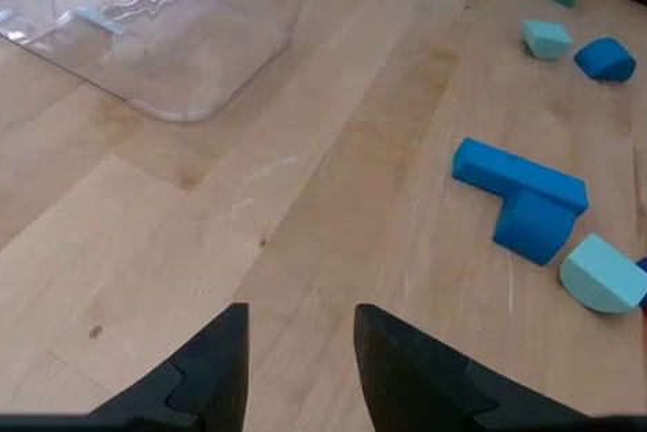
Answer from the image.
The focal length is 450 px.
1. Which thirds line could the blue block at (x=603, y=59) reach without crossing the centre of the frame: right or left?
Right.
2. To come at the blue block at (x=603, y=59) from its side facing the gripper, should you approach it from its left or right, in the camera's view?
Left.
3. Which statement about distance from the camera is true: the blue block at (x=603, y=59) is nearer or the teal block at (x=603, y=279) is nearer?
The teal block is nearer.
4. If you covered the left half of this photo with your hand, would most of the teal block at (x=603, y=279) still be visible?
Yes.
